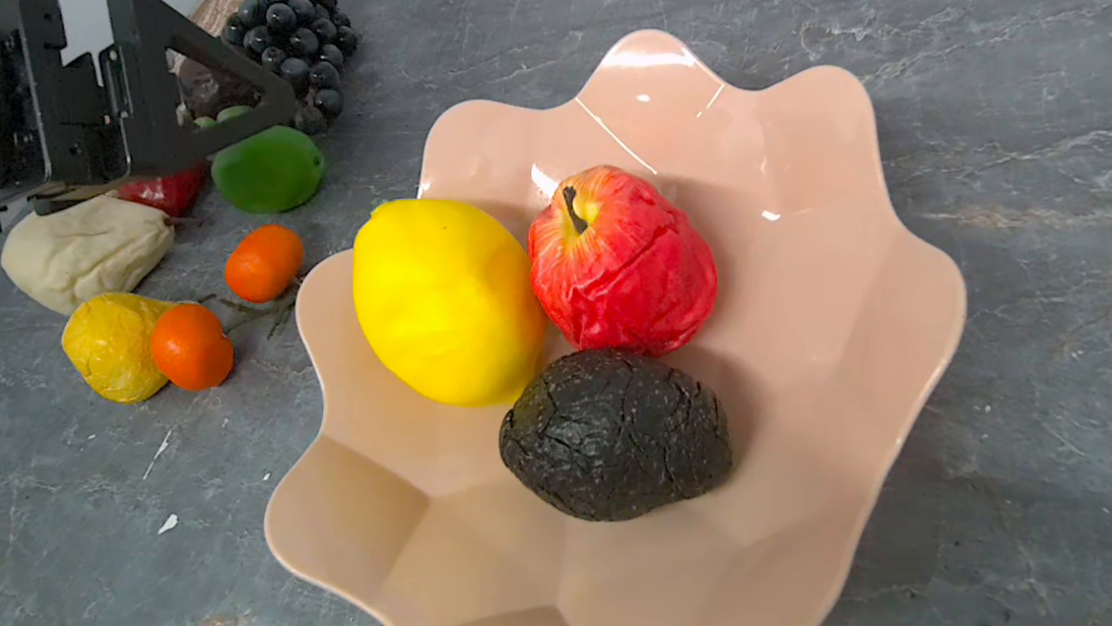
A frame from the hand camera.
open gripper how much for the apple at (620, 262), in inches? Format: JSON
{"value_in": 2.9}
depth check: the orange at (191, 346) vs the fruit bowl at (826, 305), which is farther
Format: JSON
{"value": "orange"}
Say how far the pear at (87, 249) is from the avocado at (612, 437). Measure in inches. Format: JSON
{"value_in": 14.9}
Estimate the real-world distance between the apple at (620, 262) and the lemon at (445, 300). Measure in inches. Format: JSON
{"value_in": 2.6}
